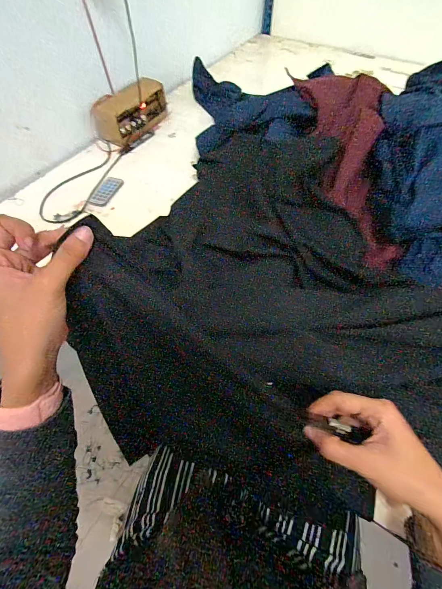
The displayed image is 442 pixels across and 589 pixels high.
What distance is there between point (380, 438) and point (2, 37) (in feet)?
2.50

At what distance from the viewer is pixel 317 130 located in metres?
0.48

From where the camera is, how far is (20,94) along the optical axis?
0.51m

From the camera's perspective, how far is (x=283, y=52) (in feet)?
3.06

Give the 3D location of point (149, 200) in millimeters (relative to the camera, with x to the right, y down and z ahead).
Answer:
(-152, -200, 587)

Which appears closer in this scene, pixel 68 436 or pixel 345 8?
pixel 68 436

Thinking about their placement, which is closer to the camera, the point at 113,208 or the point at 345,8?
the point at 113,208

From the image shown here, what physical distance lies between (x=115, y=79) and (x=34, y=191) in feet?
1.09

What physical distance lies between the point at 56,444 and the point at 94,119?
681 mm

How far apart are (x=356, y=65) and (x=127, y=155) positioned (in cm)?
78.8

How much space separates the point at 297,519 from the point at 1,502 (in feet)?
1.32

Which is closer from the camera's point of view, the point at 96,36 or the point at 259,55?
the point at 96,36

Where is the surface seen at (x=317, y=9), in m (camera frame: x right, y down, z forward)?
(0.461, -1.366, 1.316)

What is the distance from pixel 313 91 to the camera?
1.680 feet

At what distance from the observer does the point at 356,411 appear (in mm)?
263

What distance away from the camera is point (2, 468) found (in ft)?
0.89

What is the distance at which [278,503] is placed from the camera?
0.45m

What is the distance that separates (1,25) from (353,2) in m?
1.55

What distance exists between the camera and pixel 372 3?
1.23 meters

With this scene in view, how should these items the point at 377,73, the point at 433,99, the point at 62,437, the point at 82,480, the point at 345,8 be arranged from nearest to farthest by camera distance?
the point at 62,437, the point at 433,99, the point at 377,73, the point at 82,480, the point at 345,8

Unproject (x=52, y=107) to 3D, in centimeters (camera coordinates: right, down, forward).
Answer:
(-34.8, -38.6, 56.7)

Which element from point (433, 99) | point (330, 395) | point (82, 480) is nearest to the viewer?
point (330, 395)

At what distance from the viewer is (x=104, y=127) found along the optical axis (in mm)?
673
